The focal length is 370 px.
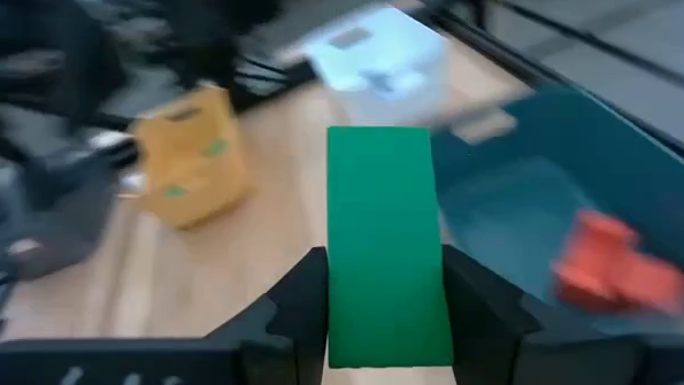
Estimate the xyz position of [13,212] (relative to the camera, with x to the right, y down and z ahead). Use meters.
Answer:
(-0.479, 0.028, 0.531)

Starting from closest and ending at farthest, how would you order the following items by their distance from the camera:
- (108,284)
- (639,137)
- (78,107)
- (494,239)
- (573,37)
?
1. (78,107)
2. (639,137)
3. (494,239)
4. (108,284)
5. (573,37)

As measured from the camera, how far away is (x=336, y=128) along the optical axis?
4.04 inches

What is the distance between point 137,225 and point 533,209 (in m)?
0.484

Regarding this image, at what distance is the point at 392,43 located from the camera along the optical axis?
55.0cm

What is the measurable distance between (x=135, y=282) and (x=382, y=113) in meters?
0.350

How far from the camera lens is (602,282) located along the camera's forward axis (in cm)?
23.2

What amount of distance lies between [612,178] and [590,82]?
1.695 meters

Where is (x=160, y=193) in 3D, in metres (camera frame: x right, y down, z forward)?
(-0.201, 0.001, 0.408)

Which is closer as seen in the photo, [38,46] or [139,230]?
[38,46]

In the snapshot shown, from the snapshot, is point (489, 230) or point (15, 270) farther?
point (15, 270)

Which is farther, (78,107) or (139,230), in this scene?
(139,230)

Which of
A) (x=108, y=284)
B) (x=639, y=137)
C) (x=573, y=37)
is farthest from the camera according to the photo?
(x=573, y=37)

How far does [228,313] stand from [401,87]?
0.303m

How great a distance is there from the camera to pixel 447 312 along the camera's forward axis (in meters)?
0.088

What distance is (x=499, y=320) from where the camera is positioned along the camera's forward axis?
6.5 cm

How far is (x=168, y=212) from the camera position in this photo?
42.9 cm

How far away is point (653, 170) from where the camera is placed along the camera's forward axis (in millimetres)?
242

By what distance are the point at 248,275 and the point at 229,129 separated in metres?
0.183

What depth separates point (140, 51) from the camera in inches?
10.00

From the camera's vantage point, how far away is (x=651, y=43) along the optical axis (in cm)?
167.4

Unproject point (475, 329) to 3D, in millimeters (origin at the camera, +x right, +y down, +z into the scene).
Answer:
(27, 27, 74)

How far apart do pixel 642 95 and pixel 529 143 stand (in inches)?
62.35
